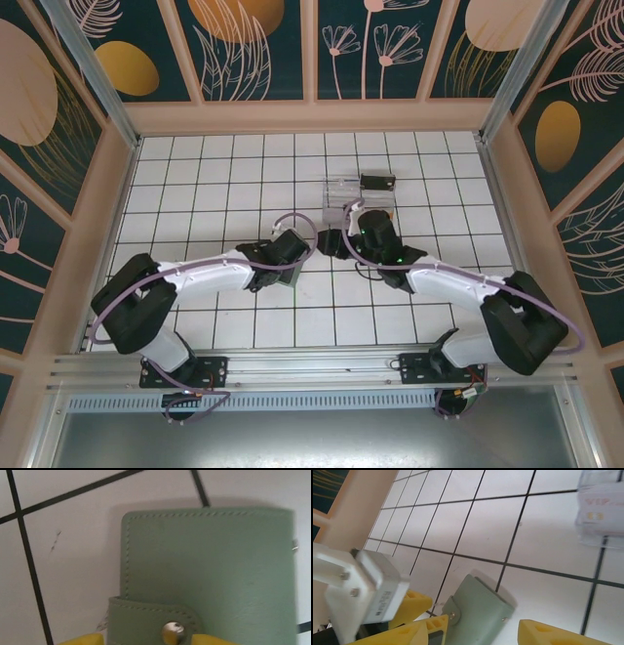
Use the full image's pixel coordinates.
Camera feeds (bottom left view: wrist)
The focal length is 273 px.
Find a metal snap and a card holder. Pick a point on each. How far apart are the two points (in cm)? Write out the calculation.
Metal snap: at (173, 633), depth ≈ 10.9 cm
Card holder: at (213, 567), depth ≈ 11.6 cm
Gap across the image ≈ 3.2 cm
Depth gap = 11.6 - 10.9 = 0.7 cm
Straight-line distance = √(gap across the image² + depth gap²) = √(3.2² + 0.7²) = 3.3 cm
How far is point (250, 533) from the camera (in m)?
0.119
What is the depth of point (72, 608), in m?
0.143
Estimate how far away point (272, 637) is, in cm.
11.1
